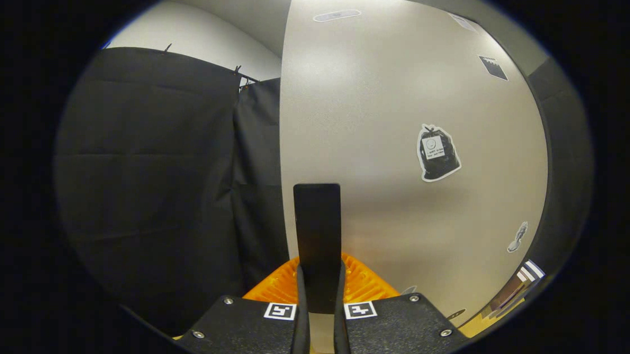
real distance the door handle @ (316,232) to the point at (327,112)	11.7 centimetres.
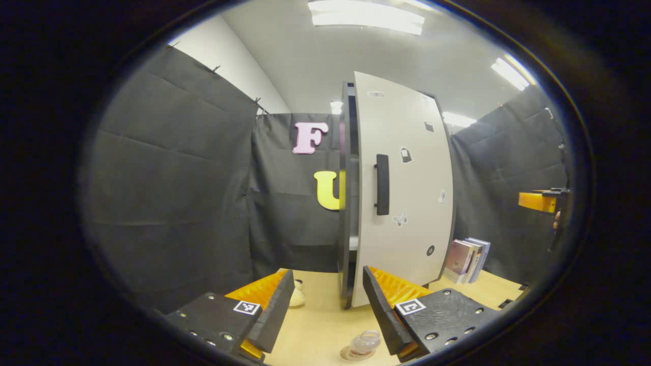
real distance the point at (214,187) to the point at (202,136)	27.6 centimetres.
